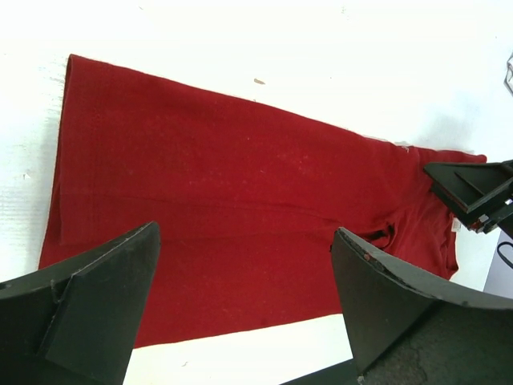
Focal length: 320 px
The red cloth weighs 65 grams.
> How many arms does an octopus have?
Eight arms
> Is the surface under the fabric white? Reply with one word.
Yes
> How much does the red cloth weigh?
The red cloth weighs 65 grams.
> Looking at this frame, how far are the fingertips from the red cloth at (224, 176), in mm? Return JSON.
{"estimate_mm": 139}
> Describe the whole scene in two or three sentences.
A dark red cloth lies on a white surface, seen from above. Two dark gripper fingers reach in from the bottom of the view, and another black device is at the right edge, next to the cloth.
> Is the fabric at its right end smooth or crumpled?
The fabric is crumpled at its right end.
